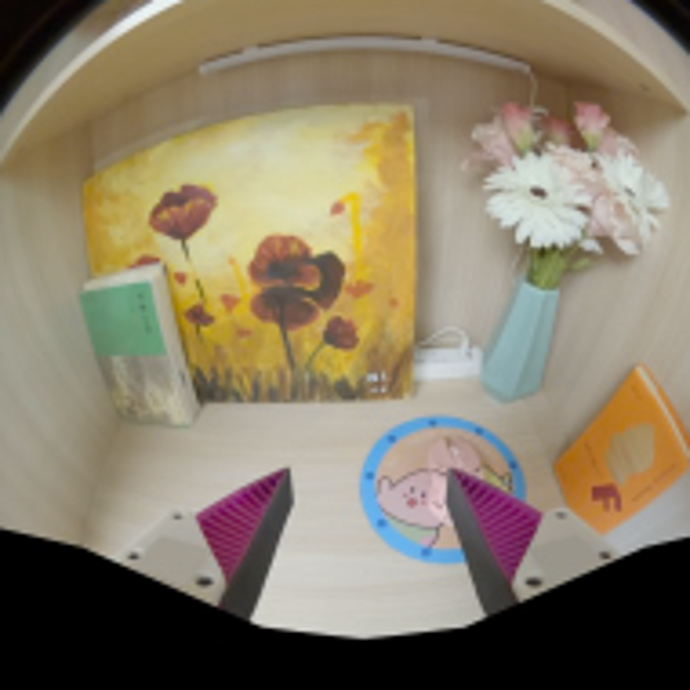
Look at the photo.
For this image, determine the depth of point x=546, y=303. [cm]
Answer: About 32.8 centimeters.
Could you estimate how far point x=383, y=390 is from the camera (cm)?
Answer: About 45.3 centimeters.
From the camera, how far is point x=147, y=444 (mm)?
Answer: About 417 millimeters.
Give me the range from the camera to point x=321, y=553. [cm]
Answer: About 30.0 centimeters.
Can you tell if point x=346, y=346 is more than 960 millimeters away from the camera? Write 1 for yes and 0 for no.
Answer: 0
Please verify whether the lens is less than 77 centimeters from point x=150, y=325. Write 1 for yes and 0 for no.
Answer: 1
